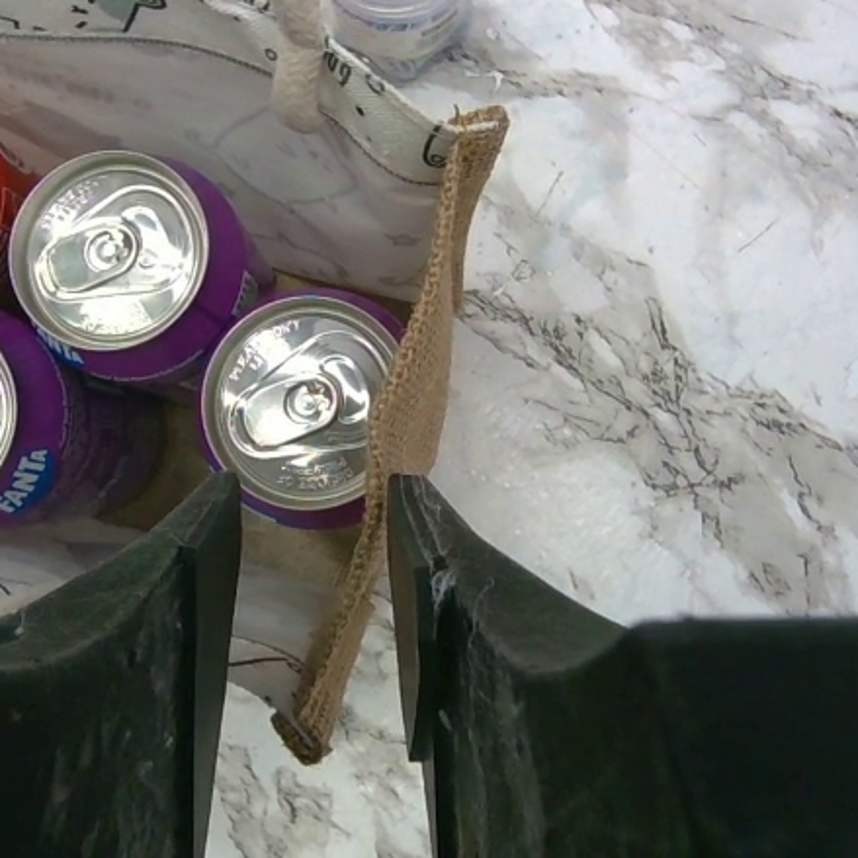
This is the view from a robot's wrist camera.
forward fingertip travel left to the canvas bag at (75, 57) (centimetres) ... 11.8
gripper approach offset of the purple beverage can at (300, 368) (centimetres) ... 4.8
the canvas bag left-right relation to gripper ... left
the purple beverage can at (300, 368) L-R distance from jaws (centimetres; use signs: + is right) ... -0.5
